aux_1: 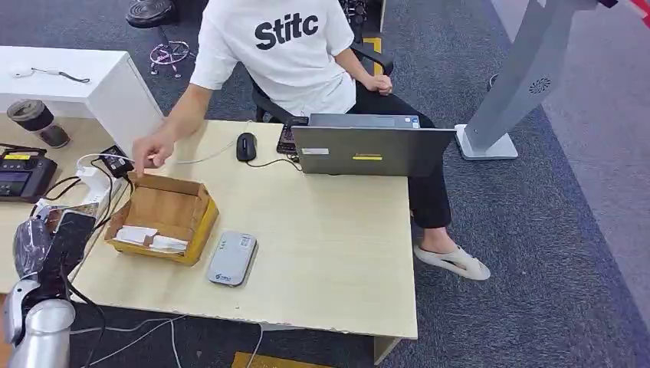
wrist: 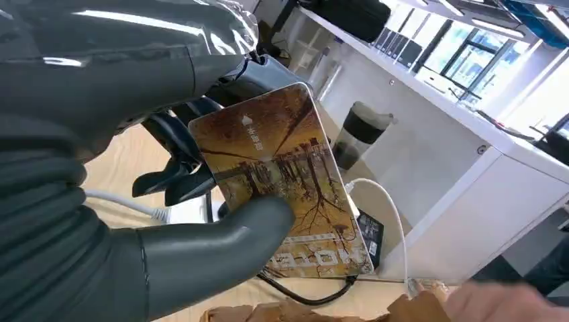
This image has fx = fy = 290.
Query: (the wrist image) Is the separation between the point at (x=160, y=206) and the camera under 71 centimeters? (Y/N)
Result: Y
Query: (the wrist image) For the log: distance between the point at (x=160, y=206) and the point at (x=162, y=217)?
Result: approx. 3.8 centimeters
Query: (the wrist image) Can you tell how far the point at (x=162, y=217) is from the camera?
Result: approx. 32.3 centimeters
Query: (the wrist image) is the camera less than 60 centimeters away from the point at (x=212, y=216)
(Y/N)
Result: Y
